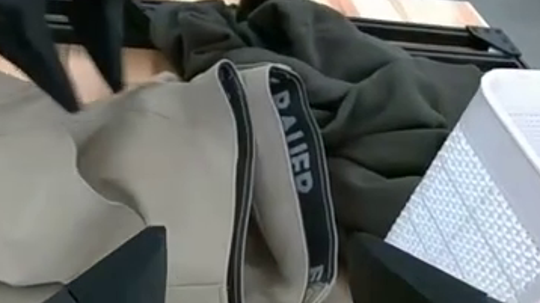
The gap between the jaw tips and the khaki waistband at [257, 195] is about 209 millimetres.
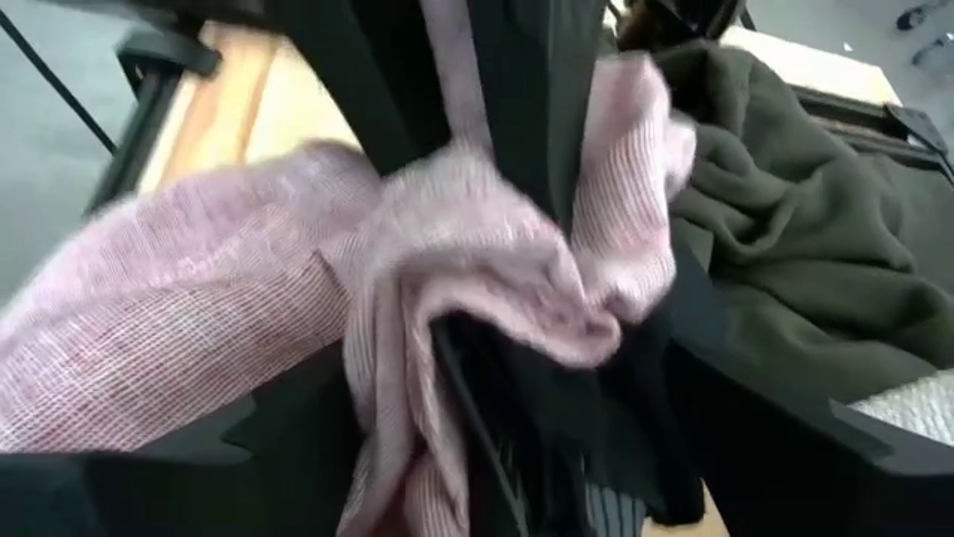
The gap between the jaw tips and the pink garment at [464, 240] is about 49 millimetres.
